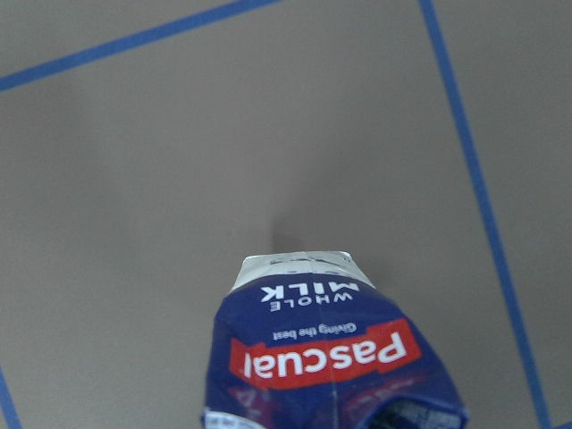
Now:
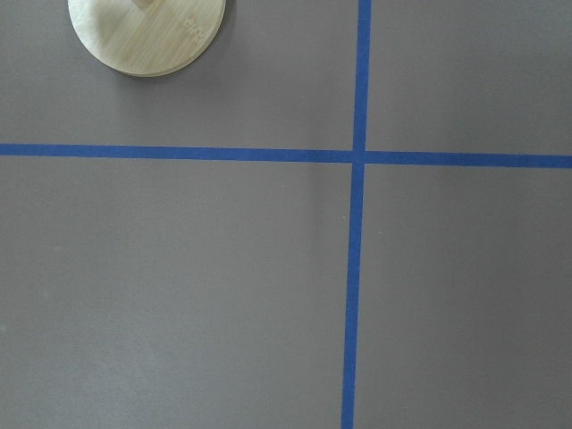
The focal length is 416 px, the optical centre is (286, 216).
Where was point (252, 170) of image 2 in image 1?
out of view
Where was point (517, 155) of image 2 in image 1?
[56, 62]
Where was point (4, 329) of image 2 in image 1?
out of view
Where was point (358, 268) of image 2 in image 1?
out of view
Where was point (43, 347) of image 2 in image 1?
out of view
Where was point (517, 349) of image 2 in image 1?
[134, 249]
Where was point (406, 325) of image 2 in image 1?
[20, 267]
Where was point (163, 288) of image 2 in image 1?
out of view
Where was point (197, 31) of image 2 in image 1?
out of view
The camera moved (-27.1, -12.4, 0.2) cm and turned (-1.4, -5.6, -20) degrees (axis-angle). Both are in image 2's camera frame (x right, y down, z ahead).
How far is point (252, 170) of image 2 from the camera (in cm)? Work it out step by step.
Match in image 1: out of view, so can't triangulate
Depth ≈ 34.0 cm
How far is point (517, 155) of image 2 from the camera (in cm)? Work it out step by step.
Match in image 1: (56, 62)
Lens distortion: small
Corrected for the turn = (56, 62) rotated by (1.4, 5.6, 20) degrees = (168, -4)
Disparity in x = 168 - 517 = -349 px
Pixels from centre = 168 - 286 = -118 px
Depth = (focal length × move right - pixels from centre × move ahead) / disparity = (416 × (-27.1) - (-118) × 0.2) / (-349) = (-11273.6 - (-23.6)) / (-349) = -11250 / (-349) = 32.2 cm
